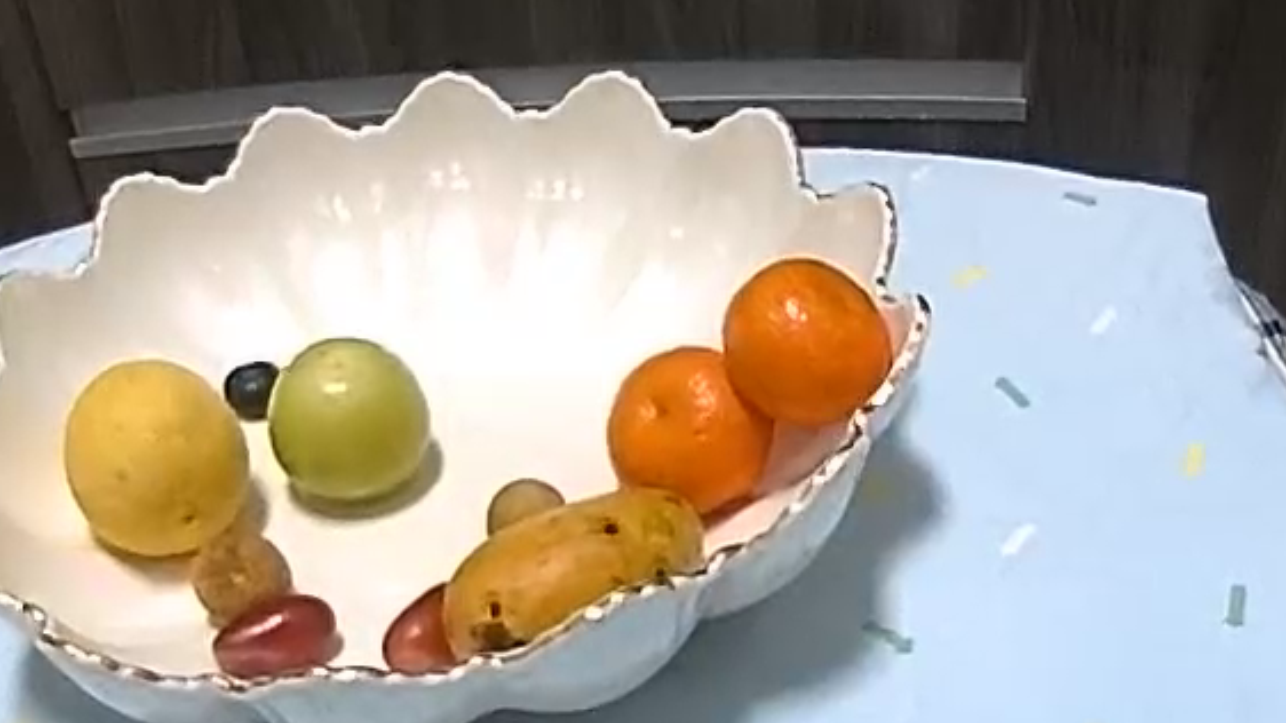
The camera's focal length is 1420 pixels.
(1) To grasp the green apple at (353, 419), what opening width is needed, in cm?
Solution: 4.7 cm
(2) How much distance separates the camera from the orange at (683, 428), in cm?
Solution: 37.7 cm
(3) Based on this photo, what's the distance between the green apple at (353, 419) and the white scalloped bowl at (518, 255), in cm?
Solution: 11.4 cm
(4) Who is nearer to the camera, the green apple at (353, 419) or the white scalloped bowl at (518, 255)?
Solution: The green apple
